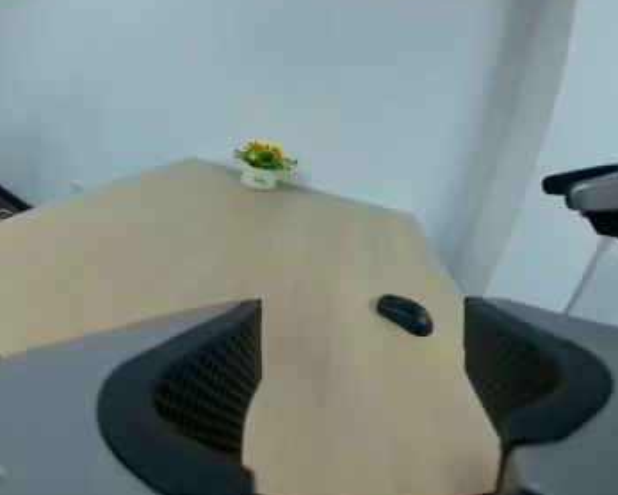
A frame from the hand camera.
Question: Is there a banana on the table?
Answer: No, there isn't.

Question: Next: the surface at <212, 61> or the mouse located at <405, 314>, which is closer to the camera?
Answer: the mouse located at <405, 314>

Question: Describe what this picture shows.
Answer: A gripper's two jaws reach over a light wooden table that holds a black computer mouse and a small white pot of yellow flowers, with a pale wall behind.

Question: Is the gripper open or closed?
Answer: It is open.

